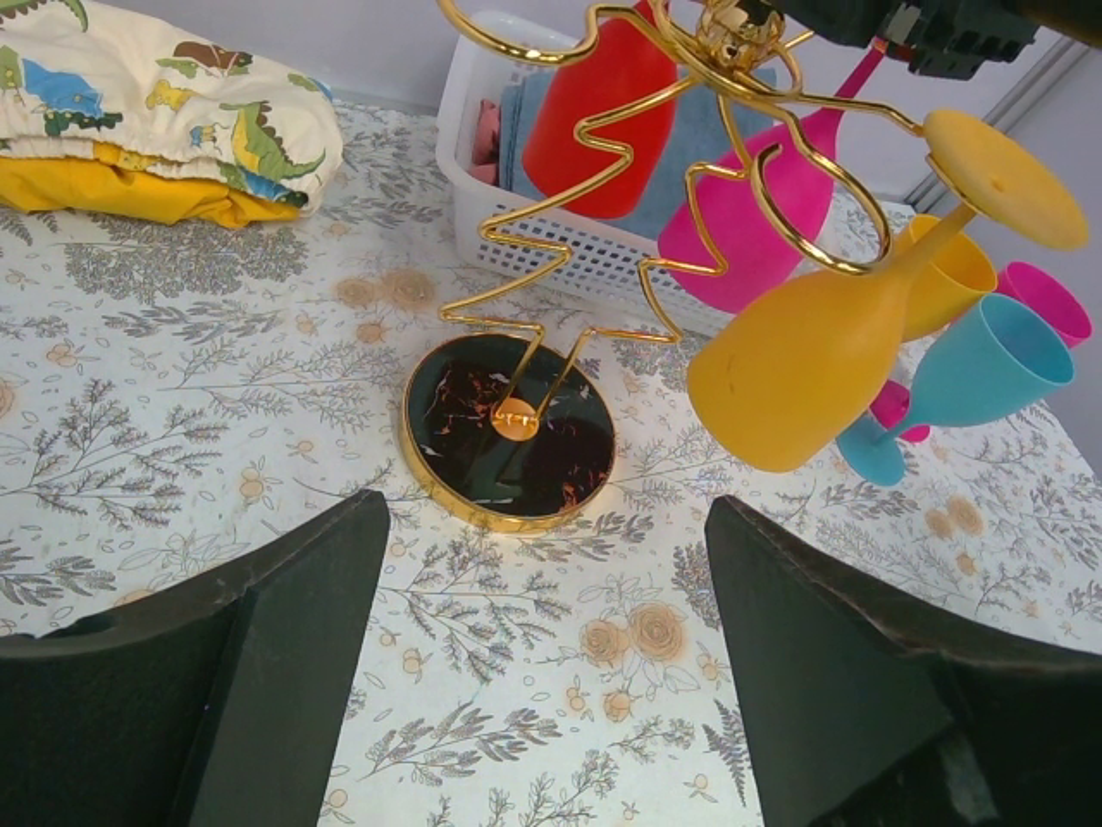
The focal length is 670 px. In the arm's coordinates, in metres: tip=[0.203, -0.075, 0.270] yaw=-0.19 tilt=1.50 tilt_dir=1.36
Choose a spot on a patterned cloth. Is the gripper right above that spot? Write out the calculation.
Patterned cloth: pixel (197, 404)
Where the gripper would land: (379, 731)
Offset right in the image ≈ -0.140 m
Offset up in the image ≈ 0.179 m
Image right, in the arm's axes = (cos(yaw), sin(yaw)) = (cos(-0.19), sin(-0.19)) = (0.982, -0.189)
Image up, in the arm's axes = (-sin(yaw), cos(yaw)) = (0.189, 0.982)
Move = offset right × image right + offset up × image up = -0.140 × (0.982, -0.189) + 0.179 × (0.189, 0.982) = (-0.104, 0.202) m
Target = tip + move = (0.203, -0.075) + (-0.104, 0.202) = (0.099, 0.127) m
Length of the move = √((-0.104)² + 0.202²) = 0.227 m
Lined up (within 0.02 m)? 0.227 ≥ 0.02, so no
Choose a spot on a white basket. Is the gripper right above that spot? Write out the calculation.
White basket: pixel (598, 274)
Where the gripper would land: (379, 731)
Offset right in the image ≈ 0.119 m
Offset up in the image ≈ 0.347 m
Image right, in the arm's axes = (cos(yaw), sin(yaw)) = (cos(-0.19), sin(-0.19)) = (0.982, -0.189)
Image up, in the arm's axes = (-sin(yaw), cos(yaw)) = (0.189, 0.982)
Move = offset right × image right + offset up × image up = 0.119 × (0.982, -0.189) + 0.347 × (0.189, 0.982) = (0.182, 0.318) m
Target = tip + move = (0.203, -0.075) + (0.182, 0.318) = (0.385, 0.243) m
Length of the move = √(0.182² + 0.318²) = 0.366 m
Lined up (within 0.02 m)? 0.366 ≥ 0.02, so no
